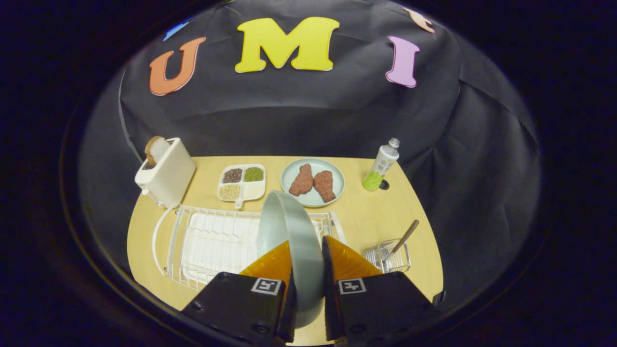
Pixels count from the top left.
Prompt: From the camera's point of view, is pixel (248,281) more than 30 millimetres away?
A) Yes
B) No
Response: A)

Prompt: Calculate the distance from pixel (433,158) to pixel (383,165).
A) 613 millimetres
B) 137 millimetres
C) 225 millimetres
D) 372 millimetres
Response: A)

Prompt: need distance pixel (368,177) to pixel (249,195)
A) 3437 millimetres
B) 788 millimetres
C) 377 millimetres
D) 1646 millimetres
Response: C)

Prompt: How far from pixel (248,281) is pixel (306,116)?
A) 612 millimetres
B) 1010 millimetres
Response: A)

